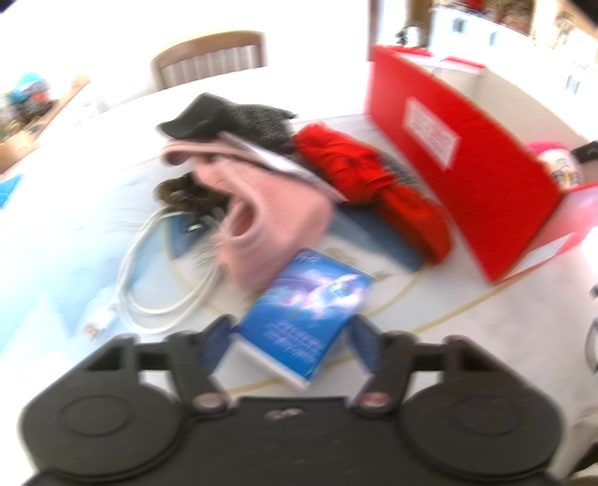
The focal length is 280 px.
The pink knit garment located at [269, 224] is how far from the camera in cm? 14.8 cm
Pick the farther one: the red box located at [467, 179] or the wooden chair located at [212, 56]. the wooden chair
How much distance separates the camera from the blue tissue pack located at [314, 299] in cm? 14.5 cm
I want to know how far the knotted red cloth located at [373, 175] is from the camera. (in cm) 21.2 cm
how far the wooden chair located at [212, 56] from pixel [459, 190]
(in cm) 113.9 cm
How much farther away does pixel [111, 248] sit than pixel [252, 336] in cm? 9.6 cm
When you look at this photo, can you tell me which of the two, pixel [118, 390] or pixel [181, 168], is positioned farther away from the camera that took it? pixel [181, 168]
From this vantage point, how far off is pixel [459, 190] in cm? 20.5 cm
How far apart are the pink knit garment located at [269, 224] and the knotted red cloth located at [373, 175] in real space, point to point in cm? 11.1 cm
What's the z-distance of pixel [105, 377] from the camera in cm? 6.0 cm
